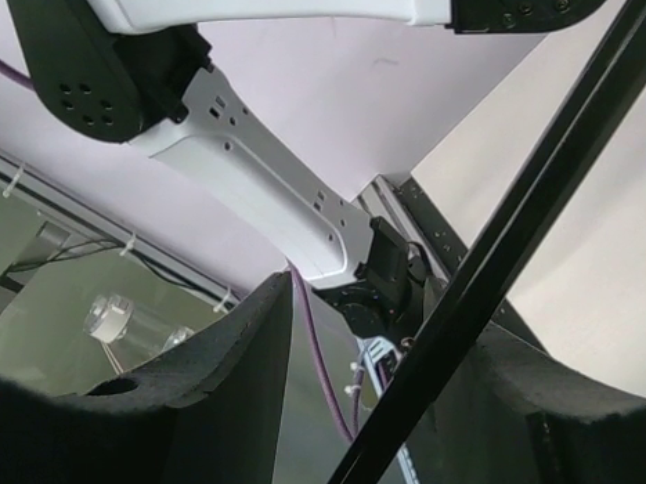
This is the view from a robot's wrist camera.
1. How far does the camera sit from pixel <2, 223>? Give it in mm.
Depth: 717 mm.
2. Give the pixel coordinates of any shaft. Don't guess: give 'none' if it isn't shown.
<565, 143>
